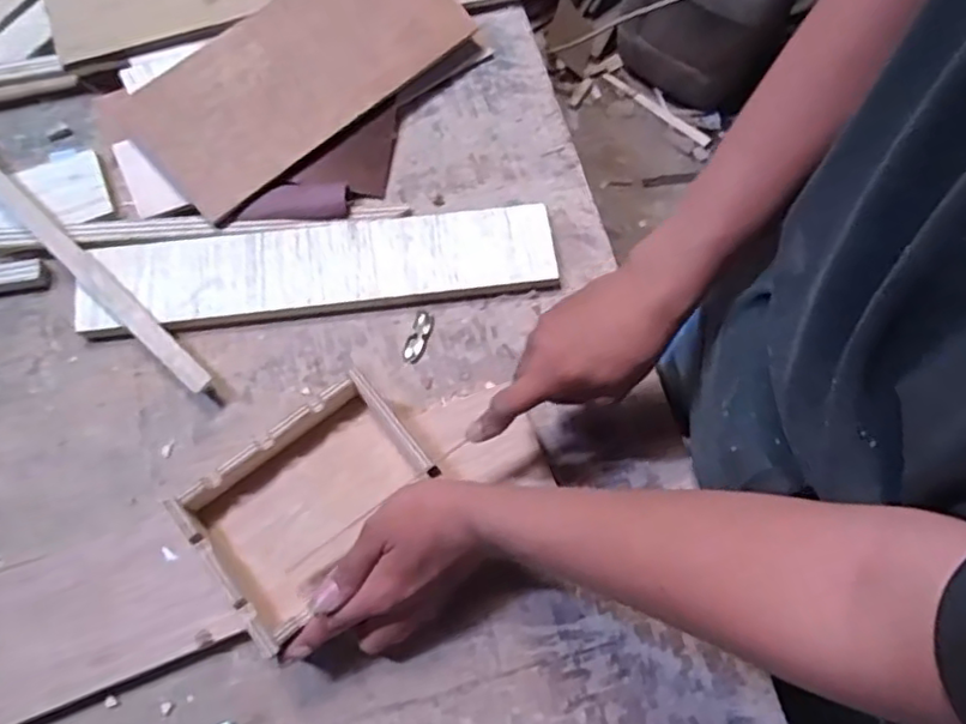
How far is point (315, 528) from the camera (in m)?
0.487
